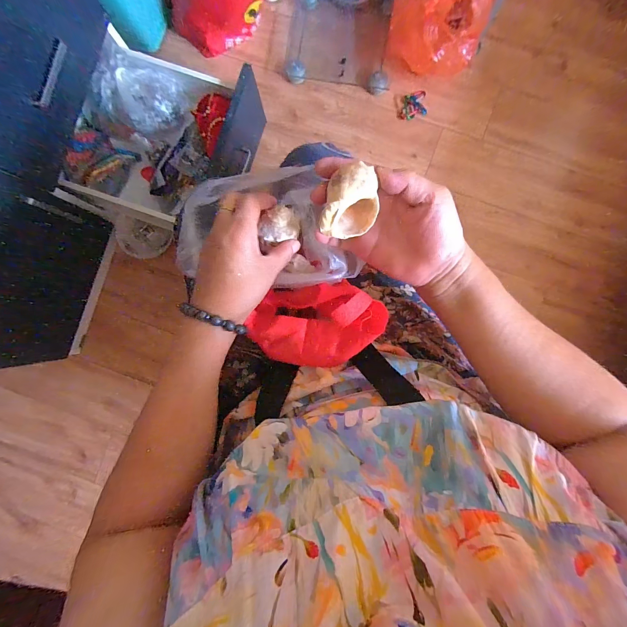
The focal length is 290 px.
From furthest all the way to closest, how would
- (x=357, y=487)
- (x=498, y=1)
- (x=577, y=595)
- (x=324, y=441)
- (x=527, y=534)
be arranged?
(x=498, y=1) > (x=324, y=441) > (x=357, y=487) > (x=527, y=534) > (x=577, y=595)

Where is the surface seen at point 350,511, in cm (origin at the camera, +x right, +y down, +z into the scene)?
(2.3, 12.3, 18.2)

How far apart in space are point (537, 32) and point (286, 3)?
0.73 metres

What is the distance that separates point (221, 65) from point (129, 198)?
479 mm

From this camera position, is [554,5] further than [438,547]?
Yes

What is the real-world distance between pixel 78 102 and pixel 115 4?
26.6 cm

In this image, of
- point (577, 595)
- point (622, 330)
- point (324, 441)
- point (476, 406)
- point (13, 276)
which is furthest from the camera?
point (622, 330)

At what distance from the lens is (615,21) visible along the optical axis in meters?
0.81

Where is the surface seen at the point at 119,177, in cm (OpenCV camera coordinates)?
(-47.8, -33.6, 71.7)

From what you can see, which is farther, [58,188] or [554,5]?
[554,5]

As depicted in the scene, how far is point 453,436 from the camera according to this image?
0.22m

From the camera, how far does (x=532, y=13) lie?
0.84 meters

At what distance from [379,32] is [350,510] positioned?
106.2cm

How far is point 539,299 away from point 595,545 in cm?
85.1

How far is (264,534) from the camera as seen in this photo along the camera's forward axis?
183 mm

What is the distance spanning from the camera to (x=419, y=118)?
2.687 ft

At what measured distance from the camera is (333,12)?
789 millimetres

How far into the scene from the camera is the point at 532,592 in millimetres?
139

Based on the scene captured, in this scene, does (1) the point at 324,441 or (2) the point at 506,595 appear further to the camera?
(1) the point at 324,441

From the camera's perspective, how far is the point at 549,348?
0.26 m

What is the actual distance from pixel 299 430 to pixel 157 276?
0.87 metres

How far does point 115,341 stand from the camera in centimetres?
91.3

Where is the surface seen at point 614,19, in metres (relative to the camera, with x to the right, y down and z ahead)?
(0.840, -0.819, 0.810)
